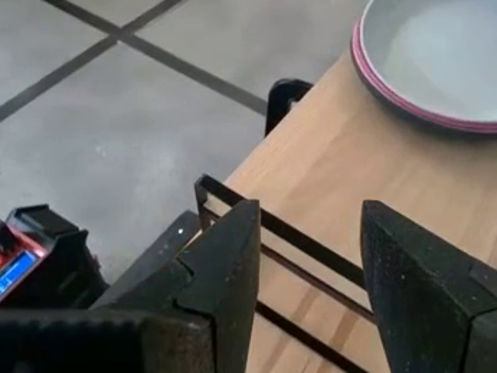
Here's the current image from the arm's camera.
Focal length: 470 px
Would a move to the left bring the gripper in line with the white plate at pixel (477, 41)?
Answer:
No.
